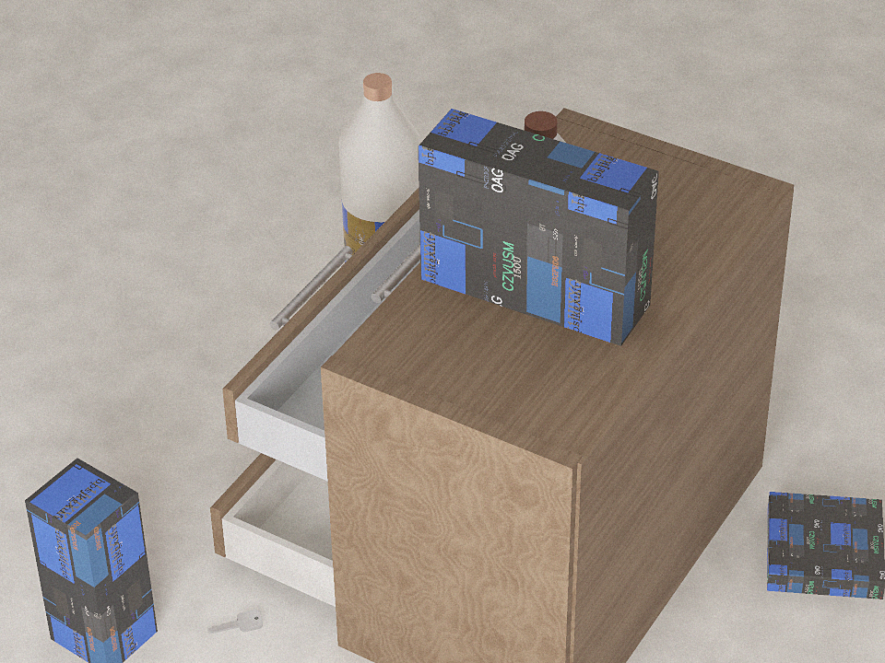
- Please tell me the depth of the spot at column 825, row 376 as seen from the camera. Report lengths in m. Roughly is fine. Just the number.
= 2.5
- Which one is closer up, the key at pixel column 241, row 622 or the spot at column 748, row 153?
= key at pixel column 241, row 622
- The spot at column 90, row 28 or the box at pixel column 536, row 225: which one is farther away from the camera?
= spot at column 90, row 28
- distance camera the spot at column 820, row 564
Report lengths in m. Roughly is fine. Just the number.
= 2.3
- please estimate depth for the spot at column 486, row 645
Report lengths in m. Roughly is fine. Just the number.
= 2.1
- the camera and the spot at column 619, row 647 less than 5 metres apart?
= yes
